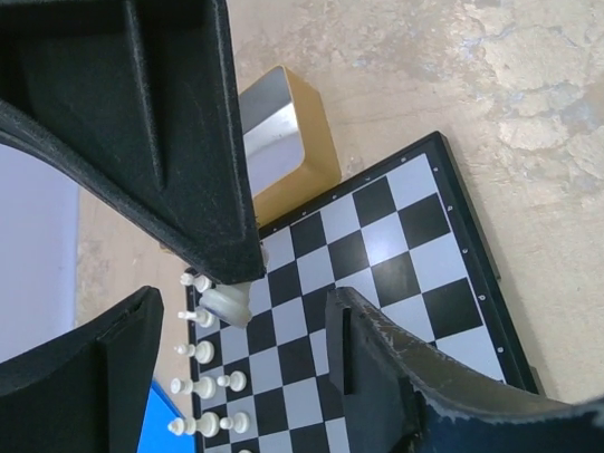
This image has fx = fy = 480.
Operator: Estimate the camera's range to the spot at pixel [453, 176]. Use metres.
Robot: 0.331 m
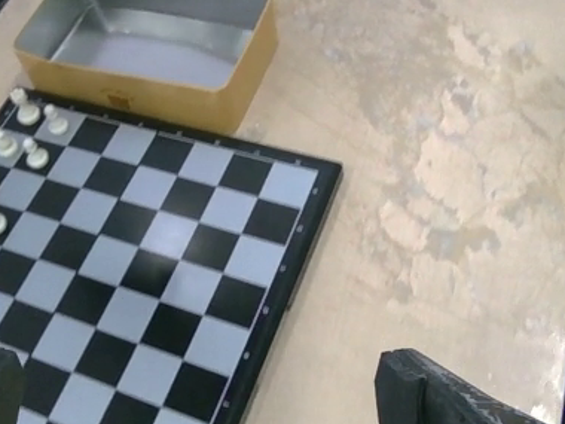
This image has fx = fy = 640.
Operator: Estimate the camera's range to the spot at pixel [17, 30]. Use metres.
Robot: 0.590 m
